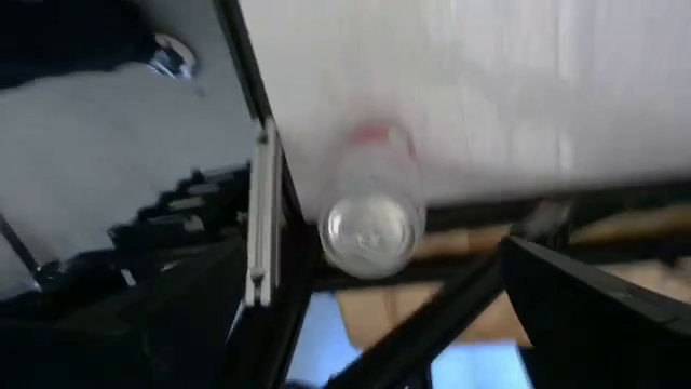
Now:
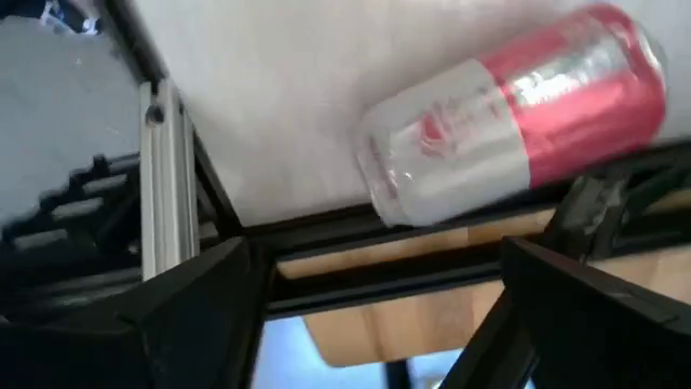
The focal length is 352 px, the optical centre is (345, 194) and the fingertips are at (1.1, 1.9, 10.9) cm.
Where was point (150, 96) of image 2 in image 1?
[261, 127]
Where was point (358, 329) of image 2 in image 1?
[381, 312]
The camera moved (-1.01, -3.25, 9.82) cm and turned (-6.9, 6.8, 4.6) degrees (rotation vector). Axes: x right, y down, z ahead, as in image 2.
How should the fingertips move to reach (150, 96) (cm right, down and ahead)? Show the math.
Same point in image 1: (261, 127)
Lens distortion: small
Corrected for the turn = (261, 127) rotated by (6.9, -6.8, -4.6) degrees = (205, 88)
Parallax in x = 205 - 150 = 55 px
Pixels from centre = 205 - 345 = -140 px
Depth = (focal length * move right - pixels from centre * move ahead) / parallax = (352 * (-1.01) - (-140) * 9.82) / 55 = (-355.52 - (-1374.8)) / 55 = 1019.28 / 55 = 18.5 cm
Right of the camera = (x - centre x) * depth / focal length = (150 - 345) * 18.5 / 352 = -10.2 cm
Down from the camera = (y - centre y) * depth / focal length = (96 - 194) * 18.5 / 352 = -5.2 cm
Offset = (right, down, depth) - fingertips = (-10.2, -5.2, 18.5) - (1.1, 1.9, 10.9) = (-11.3, -7.1, 7.6) cm
Would the fingertips close on that exact spot? no
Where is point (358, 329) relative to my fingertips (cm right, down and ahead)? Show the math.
Same point in image 1: (381, 312)
Lens distortion: small
Corrected for the turn = (381, 312) rotated by (6.9, -6.8, -4.6) degrees = (346, 264)
Parallax in y = 264 - 329 = -65 px
Pixels from centre = 264 - 194 = 70 px
Depth = (focal length * move down - pixels from centre * move ahead) / parallax = (352 * (-3.25) - 70 * 9.82) / (-65) = (-1144 - 687.4) / (-65) = -1831.4 / (-65) = 28.2 cm
Right of the camera = (x - centre x) * depth / focal length = (358 - 345) * 28.2 / 352 = 1.0 cm
Down from the camera = (y - centre y) * depth / focal length = (329 - 194) * 28.2 / 352 = 10.8 cm
Offset = (right, down, depth) - fingertips = (1.0, 10.8, 28.2) - (1.1, 1.9, 10.9) = (-0.1, 8.9, 17.3) cm
Would the fingertips close on that exact spot? no
